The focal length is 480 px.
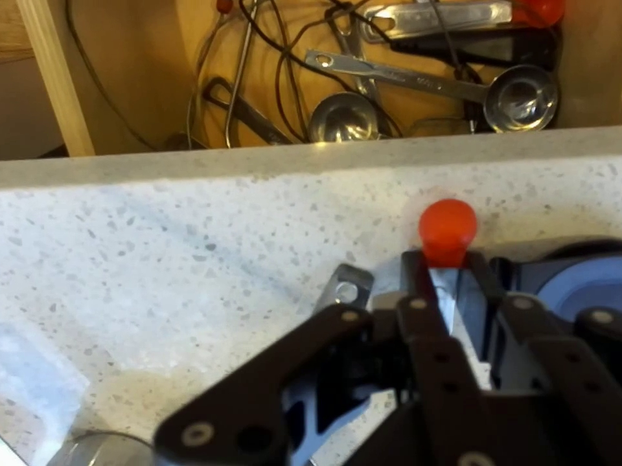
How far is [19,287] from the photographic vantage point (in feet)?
0.61

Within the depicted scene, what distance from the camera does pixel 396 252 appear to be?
0.17m

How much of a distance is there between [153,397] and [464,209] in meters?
0.15

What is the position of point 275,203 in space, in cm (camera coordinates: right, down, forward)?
(-1.2, -1.0, 16.3)

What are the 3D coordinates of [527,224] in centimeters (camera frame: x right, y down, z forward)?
(7.6, -0.3, 16.0)

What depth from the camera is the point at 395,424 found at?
8.7 centimetres

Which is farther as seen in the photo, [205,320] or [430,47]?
[430,47]

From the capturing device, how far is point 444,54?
0.876ft

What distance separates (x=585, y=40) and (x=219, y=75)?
203 mm

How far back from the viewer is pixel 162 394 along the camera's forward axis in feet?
0.68

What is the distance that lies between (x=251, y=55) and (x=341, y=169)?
0.511 ft

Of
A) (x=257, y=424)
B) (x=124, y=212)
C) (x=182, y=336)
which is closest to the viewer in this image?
(x=257, y=424)

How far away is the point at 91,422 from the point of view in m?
0.22

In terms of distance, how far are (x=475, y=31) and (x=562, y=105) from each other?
2.59 inches

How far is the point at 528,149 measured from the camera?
15.8 centimetres

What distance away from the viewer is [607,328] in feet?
0.36

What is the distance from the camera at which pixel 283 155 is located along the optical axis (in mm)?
176

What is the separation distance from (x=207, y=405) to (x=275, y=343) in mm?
23

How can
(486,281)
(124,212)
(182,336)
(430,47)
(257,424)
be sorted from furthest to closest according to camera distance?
(430,47)
(182,336)
(124,212)
(486,281)
(257,424)

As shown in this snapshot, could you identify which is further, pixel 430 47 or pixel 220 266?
pixel 430 47

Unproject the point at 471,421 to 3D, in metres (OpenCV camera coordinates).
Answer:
(0.026, 0.031, 0.075)

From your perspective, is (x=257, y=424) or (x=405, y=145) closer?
(x=257, y=424)

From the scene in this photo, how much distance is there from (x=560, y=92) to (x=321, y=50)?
0.462 feet
